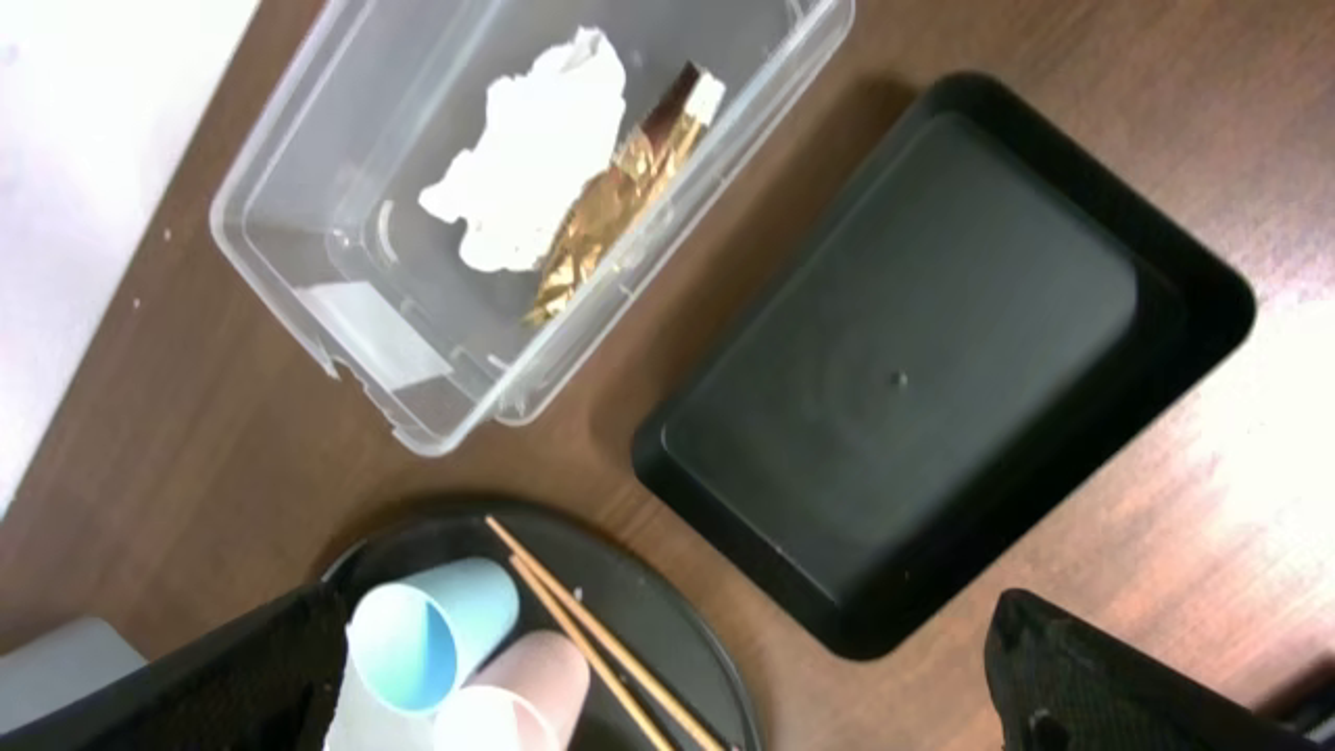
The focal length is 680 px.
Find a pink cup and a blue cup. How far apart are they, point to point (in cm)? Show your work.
Pink cup: at (512, 712), depth ≈ 40.6 cm
Blue cup: at (470, 603), depth ≈ 40.8 cm
Offset in the image plane ≈ 7.0 cm
Depth offset = 40.8 - 40.6 = 0.2 cm
Straight-line distance = √(offset in the image plane² + depth offset²) = √(7.0² + 0.2²) = 7.0 cm
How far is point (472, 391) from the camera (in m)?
0.406
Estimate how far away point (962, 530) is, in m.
0.388
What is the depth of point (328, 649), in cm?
9.1
